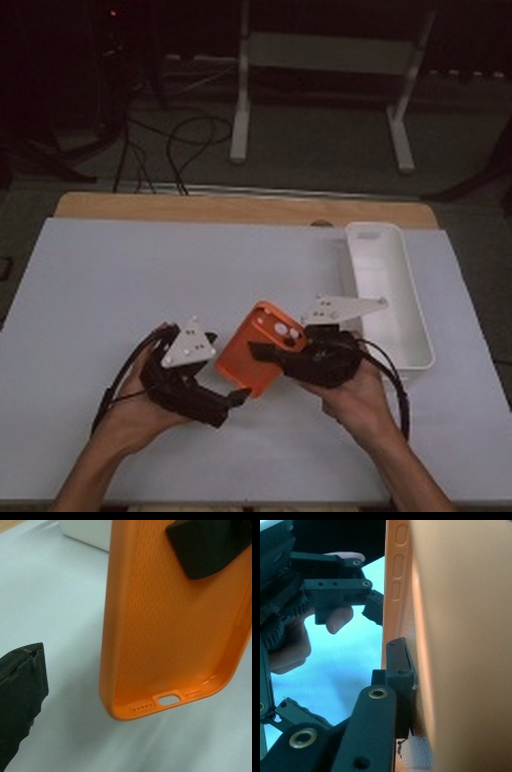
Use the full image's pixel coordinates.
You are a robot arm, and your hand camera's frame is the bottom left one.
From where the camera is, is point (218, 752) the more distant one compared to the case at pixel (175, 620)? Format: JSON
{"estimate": true}
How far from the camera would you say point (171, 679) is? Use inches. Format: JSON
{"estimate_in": 3.9}
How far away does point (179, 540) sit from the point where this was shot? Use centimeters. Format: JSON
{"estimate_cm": 6.5}
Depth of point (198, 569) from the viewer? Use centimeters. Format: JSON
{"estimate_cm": 7.0}
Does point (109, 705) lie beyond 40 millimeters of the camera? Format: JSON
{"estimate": true}
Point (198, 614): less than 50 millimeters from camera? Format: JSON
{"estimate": false}
